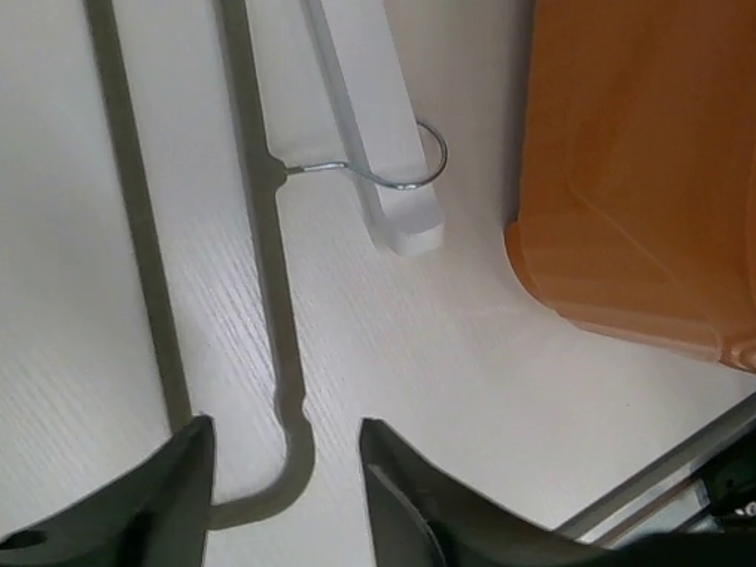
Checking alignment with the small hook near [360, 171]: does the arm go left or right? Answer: right
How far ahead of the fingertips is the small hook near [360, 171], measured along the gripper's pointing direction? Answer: 0.177 metres
